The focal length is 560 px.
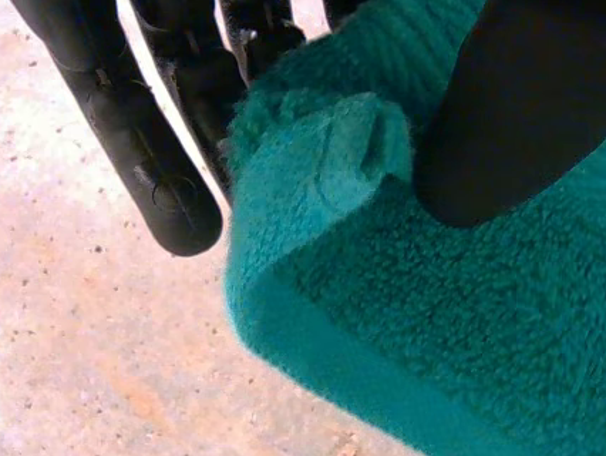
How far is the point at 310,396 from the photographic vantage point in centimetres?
51.7

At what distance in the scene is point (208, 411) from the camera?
0.530m

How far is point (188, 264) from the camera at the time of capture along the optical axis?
0.578m

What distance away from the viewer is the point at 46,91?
670mm

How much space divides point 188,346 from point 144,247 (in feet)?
0.384

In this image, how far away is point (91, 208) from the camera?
61.6 centimetres

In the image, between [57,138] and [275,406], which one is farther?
[57,138]

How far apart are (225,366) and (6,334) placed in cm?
23.9

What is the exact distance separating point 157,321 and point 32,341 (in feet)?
0.443

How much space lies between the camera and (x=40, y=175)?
63.9cm

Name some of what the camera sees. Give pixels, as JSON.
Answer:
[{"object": "towel", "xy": [534, 327]}]

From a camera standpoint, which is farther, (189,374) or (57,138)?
(57,138)

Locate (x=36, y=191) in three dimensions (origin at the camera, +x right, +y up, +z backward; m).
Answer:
(-0.294, 0.040, -0.634)

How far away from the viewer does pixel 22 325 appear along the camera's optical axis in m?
0.591

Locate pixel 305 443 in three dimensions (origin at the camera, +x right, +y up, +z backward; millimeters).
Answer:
(2, -197, -505)

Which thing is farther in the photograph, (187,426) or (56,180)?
(56,180)

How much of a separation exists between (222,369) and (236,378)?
0.65 inches

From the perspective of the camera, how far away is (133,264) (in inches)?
23.18
